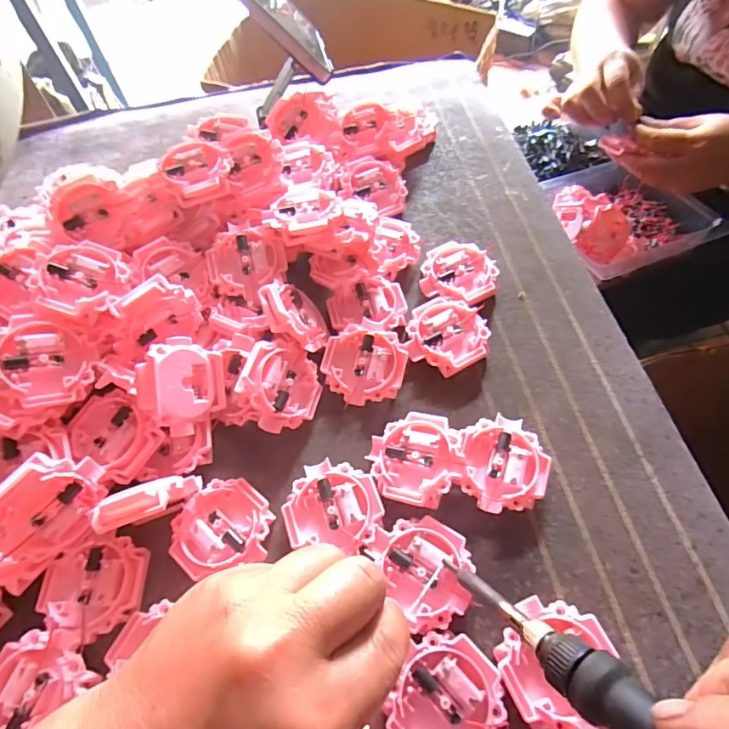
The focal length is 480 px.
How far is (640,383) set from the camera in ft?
1.00

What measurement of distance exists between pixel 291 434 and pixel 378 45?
0.97 m

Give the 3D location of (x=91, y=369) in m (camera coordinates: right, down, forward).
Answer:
(-0.156, 0.003, 0.275)

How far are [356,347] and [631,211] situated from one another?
50.6 centimetres

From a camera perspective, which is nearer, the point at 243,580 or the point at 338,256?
the point at 243,580

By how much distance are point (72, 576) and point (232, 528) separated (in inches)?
3.39

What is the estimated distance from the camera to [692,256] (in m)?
0.72

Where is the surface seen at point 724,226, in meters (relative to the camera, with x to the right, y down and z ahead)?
(0.421, -0.162, 0.565)

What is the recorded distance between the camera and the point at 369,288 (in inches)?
13.35

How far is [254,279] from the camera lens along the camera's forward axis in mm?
326

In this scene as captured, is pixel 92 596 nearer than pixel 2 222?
Yes

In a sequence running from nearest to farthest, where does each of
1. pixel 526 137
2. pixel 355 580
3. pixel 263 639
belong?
pixel 263 639 → pixel 355 580 → pixel 526 137

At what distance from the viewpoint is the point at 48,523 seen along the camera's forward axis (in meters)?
0.25

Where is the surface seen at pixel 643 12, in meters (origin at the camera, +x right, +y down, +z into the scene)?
(0.388, -0.490, 0.671)

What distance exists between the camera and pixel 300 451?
0.29m

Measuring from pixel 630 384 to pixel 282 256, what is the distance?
0.24 meters

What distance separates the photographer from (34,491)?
240 mm

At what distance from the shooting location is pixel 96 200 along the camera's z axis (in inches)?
12.46

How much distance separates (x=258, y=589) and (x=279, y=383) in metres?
0.13

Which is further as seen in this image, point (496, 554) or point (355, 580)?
point (496, 554)

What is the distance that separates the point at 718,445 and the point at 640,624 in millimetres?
604

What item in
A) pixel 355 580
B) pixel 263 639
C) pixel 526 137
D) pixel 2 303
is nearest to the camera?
pixel 263 639

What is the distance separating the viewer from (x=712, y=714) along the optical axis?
0.432ft
